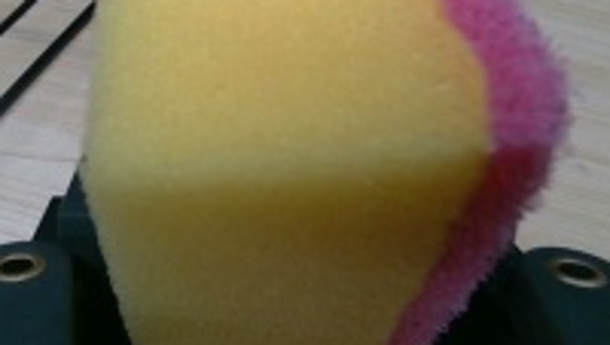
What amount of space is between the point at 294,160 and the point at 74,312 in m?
0.04

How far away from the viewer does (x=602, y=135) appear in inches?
9.72

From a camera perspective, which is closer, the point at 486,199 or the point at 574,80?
the point at 486,199

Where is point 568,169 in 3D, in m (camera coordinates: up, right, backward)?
(0.001, 0.087, -0.237)

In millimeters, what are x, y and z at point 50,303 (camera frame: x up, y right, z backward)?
(-14, -26, -66)

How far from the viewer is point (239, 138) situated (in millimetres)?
34

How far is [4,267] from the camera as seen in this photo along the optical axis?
0.236 feet

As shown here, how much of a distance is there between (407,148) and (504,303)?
0.164ft

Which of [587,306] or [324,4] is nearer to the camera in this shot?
[324,4]

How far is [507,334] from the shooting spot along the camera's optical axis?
0.08m

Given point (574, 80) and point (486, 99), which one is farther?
point (574, 80)

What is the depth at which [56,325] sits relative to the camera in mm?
62

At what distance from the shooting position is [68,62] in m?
0.26

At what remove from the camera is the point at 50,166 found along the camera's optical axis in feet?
0.74

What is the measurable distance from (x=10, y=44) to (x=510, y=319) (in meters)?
0.25

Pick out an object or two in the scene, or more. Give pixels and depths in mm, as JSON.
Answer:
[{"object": "sponge", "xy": [291, 80], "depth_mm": 35}]

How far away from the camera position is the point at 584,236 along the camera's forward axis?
0.724 feet
